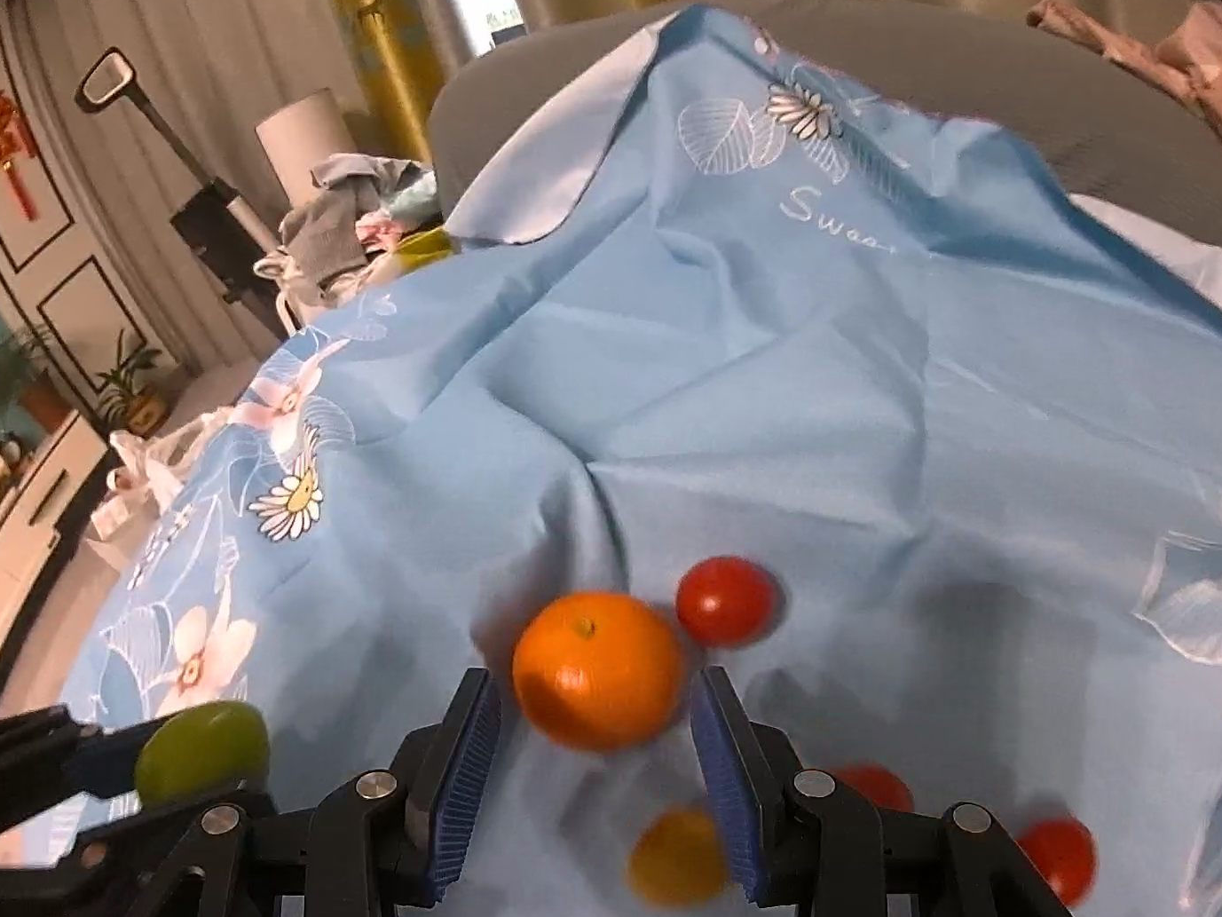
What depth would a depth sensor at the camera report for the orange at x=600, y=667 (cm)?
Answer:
It's 13.0 centimetres away.
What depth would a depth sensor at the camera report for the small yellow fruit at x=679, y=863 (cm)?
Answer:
It's 11.0 centimetres away.
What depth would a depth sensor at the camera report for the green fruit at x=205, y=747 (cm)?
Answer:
It's 9.7 centimetres away.
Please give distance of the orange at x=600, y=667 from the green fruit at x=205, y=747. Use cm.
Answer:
Straight line: 10.0 centimetres.
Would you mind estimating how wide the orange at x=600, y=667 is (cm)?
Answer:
About 4.4 centimetres across.
